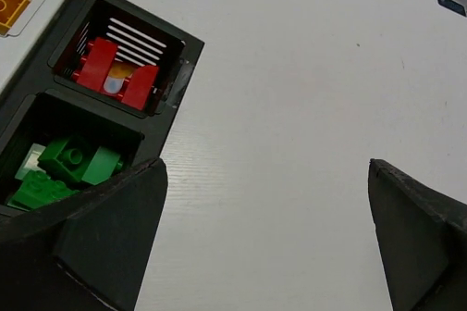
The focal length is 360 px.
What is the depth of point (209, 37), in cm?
48.4
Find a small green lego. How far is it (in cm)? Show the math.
Pixel: (65, 158)
Edge pixels: (55, 177), (77, 136)
Span in pixels = √((77 - 55)² + (177 - 136)²) = 47 px
Actual span ≈ 3.7 cm
Distance = focal length · actual span / span in pixels = 360 · 3.7 / 47 = 28.3 cm
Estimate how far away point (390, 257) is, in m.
0.12
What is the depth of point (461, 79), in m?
0.78
